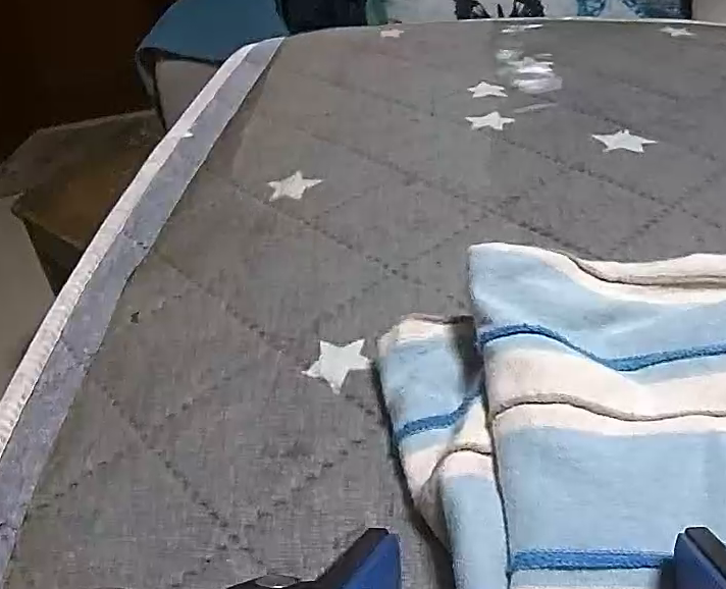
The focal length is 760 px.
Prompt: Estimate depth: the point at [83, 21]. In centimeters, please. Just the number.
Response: 210.5

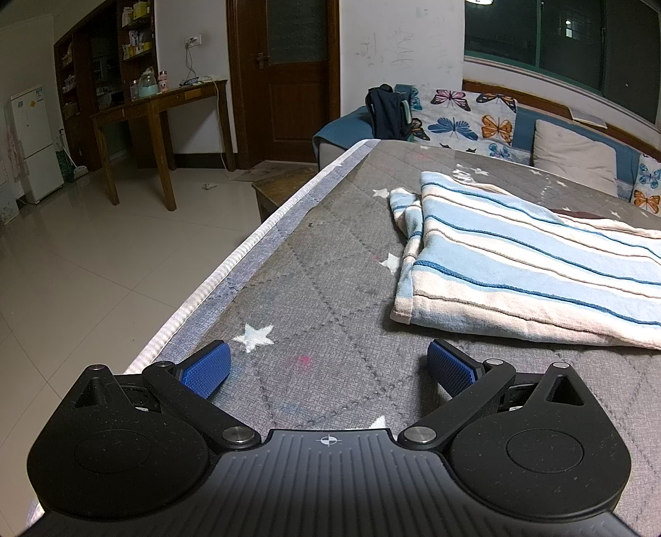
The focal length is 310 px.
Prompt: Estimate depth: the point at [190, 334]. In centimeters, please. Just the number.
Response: 15.9

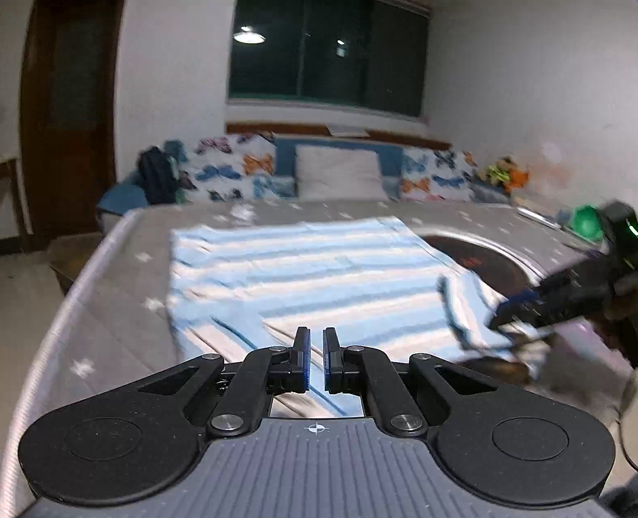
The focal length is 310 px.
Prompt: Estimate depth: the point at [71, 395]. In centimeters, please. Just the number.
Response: 15.4

